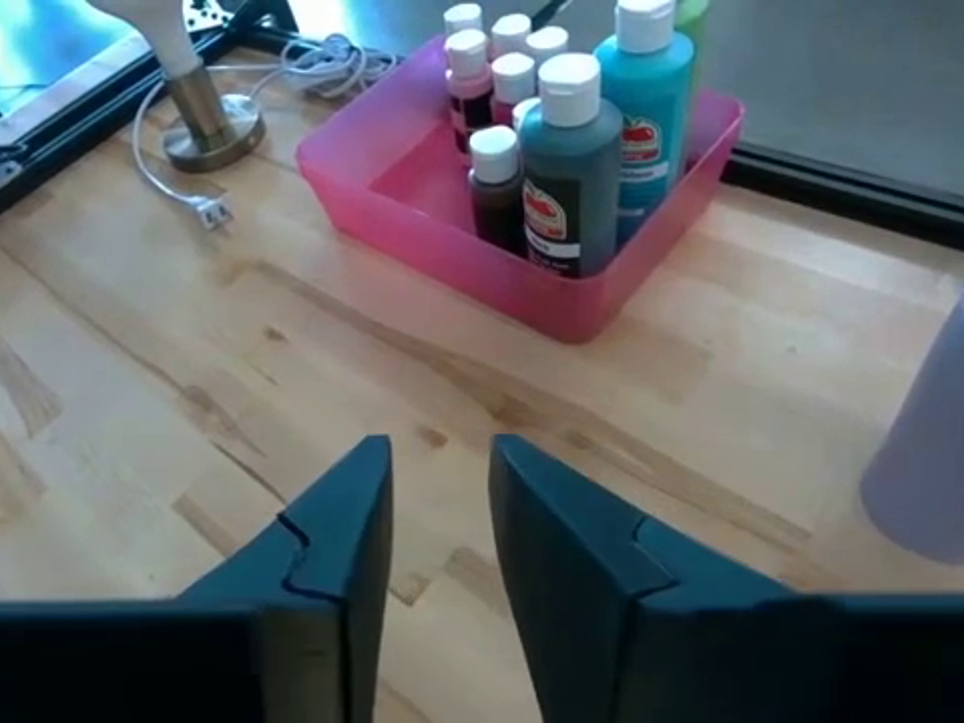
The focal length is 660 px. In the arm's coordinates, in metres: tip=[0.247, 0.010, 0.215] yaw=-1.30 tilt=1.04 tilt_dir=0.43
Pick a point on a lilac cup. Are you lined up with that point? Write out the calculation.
Lilac cup: pixel (962, 432)
Spot straight below the gripper: (555, 705)
Error right in the image ≈ 0.160 m
Error up in the image ≈ 0.067 m
Image right, in the arm's axes = (cos(yaw), sin(yaw)) = (cos(-1.30), sin(-1.30)) = (0.267, -0.964)
Image up, in the arm's axes = (-sin(yaw), cos(yaw)) = (0.964, 0.267)
Move = error right × image right + error up × image up = 0.160 × (0.267, -0.964) + 0.067 × (0.964, 0.267) = (0.107, -0.136) m
Goal = tip + move = (0.247, 0.010) + (0.107, -0.136) = (0.354, -0.126) m
Length of the move = √(0.107² + (-0.136)²) = 0.173 m
Lined up (within 0.02 m)? 0.173 ≥ 0.02, so no
